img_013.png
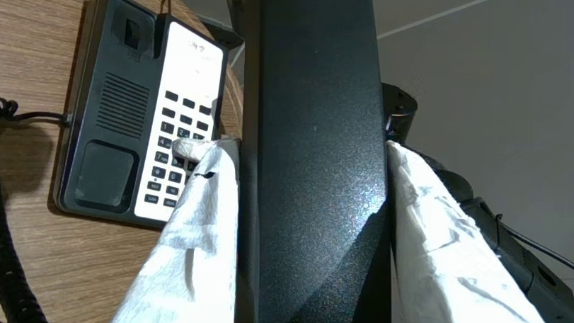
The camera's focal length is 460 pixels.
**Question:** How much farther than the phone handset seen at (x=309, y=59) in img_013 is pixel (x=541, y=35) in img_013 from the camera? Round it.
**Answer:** approx. 0.70 meters

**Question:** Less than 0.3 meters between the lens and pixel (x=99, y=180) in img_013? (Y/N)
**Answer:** N

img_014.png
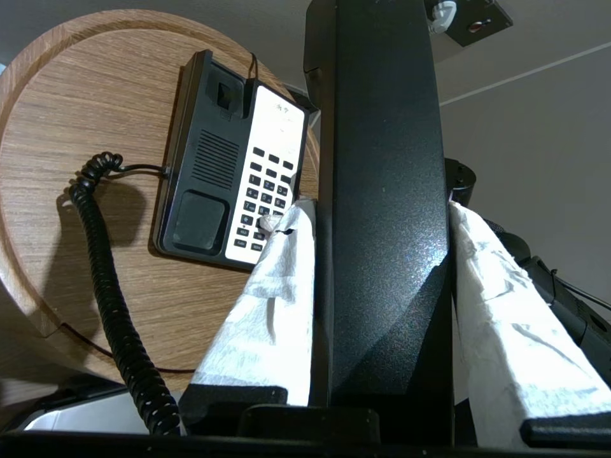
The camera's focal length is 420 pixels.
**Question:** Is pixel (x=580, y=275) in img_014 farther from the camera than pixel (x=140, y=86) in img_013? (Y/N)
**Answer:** Y

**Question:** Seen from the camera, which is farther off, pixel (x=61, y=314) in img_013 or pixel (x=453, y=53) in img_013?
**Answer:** pixel (x=453, y=53) in img_013

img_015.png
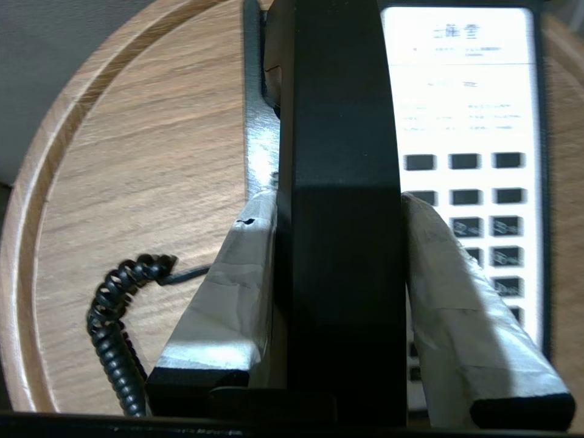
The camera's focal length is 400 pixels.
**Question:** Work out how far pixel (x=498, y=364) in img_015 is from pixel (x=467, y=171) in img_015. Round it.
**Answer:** approx. 0.15 meters

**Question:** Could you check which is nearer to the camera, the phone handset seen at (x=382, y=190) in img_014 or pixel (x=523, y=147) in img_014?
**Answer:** the phone handset seen at (x=382, y=190) in img_014

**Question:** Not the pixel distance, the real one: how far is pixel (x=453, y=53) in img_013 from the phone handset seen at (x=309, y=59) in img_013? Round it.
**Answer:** approx. 0.89 meters

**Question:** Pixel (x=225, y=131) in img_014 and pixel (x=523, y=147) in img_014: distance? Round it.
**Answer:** approx. 0.68 meters

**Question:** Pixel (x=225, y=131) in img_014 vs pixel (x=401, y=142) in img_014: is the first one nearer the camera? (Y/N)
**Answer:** N

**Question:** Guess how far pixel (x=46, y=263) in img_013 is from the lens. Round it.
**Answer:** approx. 0.39 meters

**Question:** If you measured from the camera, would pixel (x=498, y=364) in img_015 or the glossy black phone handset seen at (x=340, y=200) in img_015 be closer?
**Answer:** pixel (x=498, y=364) in img_015

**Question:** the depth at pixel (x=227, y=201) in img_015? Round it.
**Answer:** approx. 0.24 meters

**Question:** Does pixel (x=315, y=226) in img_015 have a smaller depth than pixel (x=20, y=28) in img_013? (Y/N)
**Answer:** Y

